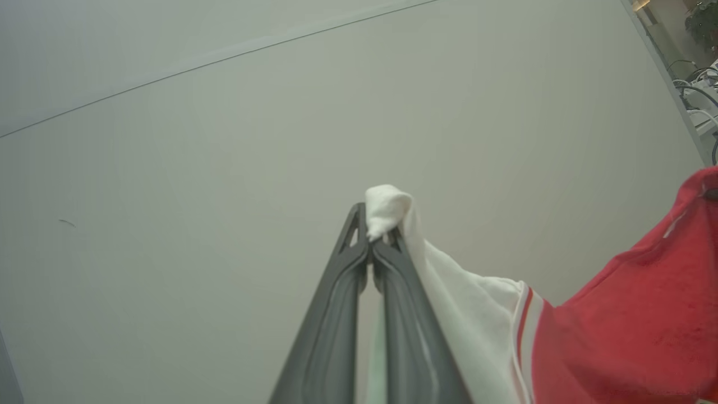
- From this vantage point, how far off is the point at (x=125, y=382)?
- 33.8cm
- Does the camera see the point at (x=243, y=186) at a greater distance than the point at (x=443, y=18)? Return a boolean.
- False
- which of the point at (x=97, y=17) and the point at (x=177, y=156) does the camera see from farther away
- The point at (x=97, y=17)
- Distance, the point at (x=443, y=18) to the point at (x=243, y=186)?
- 42.5cm
